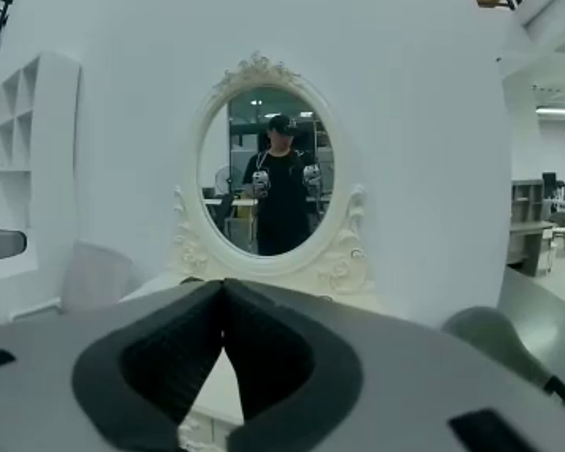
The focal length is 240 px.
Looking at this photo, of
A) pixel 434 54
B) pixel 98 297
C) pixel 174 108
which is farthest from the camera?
pixel 98 297

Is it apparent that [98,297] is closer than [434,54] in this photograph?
No

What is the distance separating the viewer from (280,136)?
0.73 m

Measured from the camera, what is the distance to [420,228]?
71.5 centimetres

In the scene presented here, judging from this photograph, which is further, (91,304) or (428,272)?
(91,304)

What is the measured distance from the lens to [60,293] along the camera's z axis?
0.96 metres

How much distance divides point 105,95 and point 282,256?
109.4 centimetres

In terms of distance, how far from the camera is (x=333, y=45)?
24.49 inches

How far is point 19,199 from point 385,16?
220.2cm

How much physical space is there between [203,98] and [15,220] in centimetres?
163.0

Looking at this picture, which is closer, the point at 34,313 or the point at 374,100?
the point at 374,100

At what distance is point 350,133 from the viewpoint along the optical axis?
2.223ft

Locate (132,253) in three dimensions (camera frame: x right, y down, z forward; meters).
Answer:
(-0.638, 0.148, 0.922)

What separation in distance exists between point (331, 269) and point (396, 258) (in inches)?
7.79

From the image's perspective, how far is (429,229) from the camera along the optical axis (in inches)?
28.09

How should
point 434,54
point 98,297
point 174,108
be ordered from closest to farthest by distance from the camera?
point 434,54
point 174,108
point 98,297

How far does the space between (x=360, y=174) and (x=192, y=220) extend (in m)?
0.56

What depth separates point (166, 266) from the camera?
0.88 meters

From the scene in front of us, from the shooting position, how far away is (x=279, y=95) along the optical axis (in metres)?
0.69

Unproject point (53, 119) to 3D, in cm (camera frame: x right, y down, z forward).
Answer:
(-115.7, -49.6, 77.5)

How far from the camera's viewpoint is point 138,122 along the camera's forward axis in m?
0.80

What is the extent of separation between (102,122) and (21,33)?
5.749 feet

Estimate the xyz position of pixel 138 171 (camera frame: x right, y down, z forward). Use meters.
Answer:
(-0.587, -0.207, 0.844)
